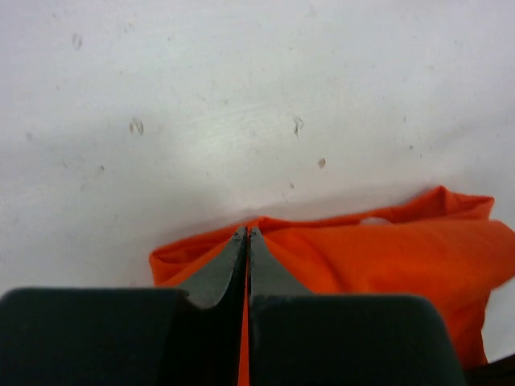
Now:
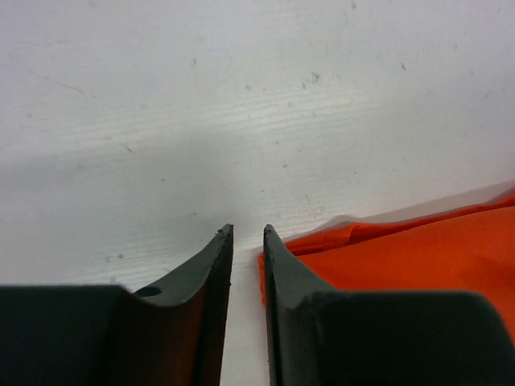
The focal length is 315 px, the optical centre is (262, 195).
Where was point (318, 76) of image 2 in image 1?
hidden
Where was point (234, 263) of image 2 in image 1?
on the gripper
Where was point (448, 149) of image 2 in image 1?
hidden
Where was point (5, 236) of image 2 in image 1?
out of view
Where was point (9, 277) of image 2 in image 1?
out of view
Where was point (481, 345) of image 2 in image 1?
on the gripper
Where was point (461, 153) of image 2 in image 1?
hidden
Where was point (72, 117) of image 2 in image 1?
out of view
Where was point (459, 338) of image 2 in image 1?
on the gripper
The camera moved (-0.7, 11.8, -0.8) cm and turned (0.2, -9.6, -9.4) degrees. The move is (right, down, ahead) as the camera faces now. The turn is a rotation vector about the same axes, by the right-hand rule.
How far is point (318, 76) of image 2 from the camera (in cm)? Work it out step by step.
Match in image 1: hidden, so can't triangulate
Depth by eye ≈ 19.1 cm
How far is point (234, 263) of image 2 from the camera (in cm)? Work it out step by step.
Match in image 1: it moves with the camera, so can't triangulate
Depth by eye ≈ 10.1 cm
